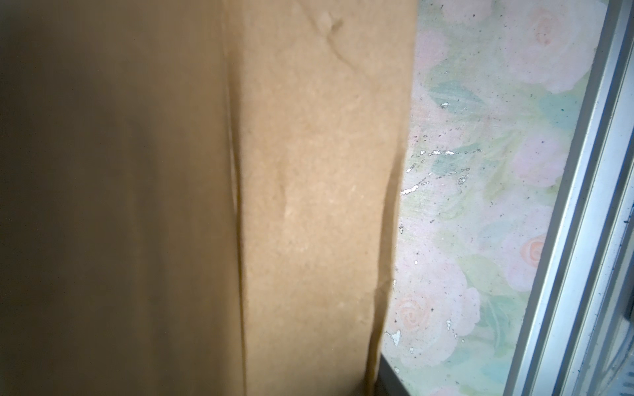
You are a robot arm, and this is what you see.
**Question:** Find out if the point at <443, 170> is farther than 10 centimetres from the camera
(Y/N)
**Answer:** Y

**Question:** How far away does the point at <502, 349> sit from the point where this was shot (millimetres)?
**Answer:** 230 millimetres

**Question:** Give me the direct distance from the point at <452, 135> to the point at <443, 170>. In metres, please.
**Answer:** 0.031 metres

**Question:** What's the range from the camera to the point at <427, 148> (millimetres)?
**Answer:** 211 millimetres

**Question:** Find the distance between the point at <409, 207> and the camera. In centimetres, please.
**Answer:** 21.8 centimetres

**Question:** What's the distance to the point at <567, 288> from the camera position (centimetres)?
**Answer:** 21.9 centimetres

